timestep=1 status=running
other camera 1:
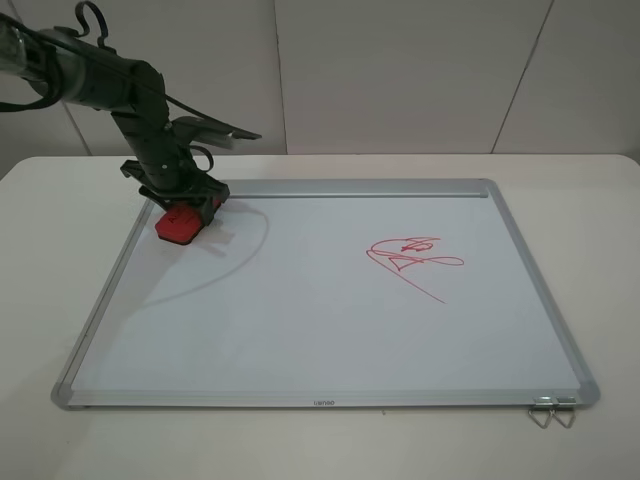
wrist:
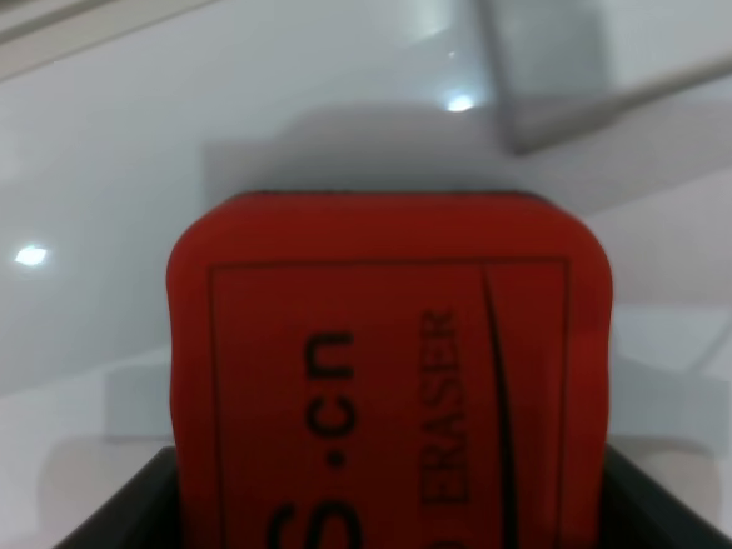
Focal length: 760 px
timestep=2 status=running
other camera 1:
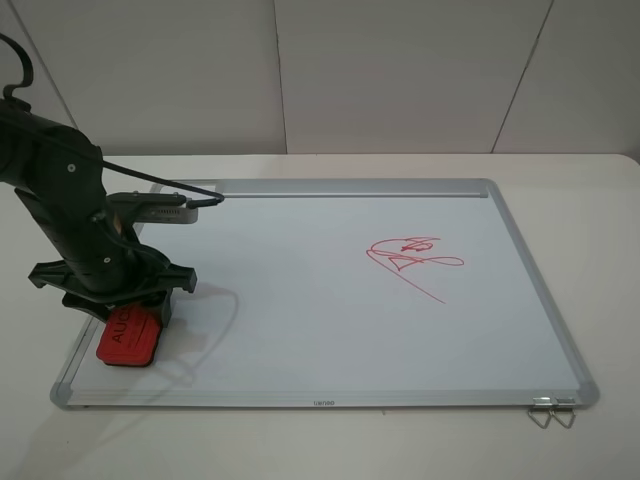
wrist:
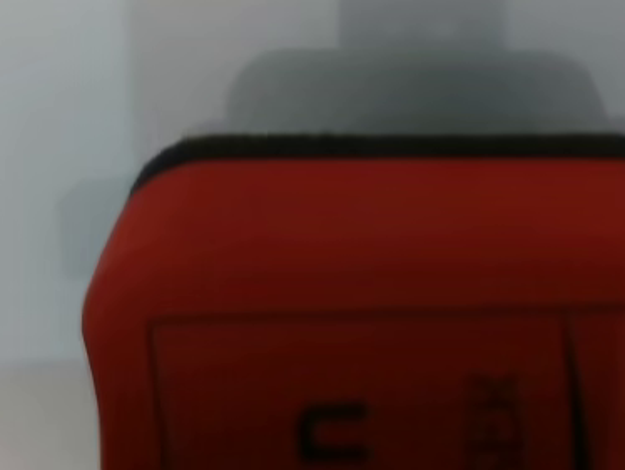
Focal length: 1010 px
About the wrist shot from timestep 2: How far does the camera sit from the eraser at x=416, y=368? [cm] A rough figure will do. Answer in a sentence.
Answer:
The depth at the eraser at x=416, y=368 is 8 centimetres.
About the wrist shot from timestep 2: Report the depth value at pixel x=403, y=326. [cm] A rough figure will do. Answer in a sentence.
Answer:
Looking through the camera, pixel x=403, y=326 is about 8 centimetres away.
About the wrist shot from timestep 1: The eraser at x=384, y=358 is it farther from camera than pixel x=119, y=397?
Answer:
nope
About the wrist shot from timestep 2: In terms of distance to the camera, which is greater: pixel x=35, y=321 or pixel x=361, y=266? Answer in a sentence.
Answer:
Of pixel x=35, y=321 and pixel x=361, y=266, the more distant from the viewpoint is pixel x=35, y=321.
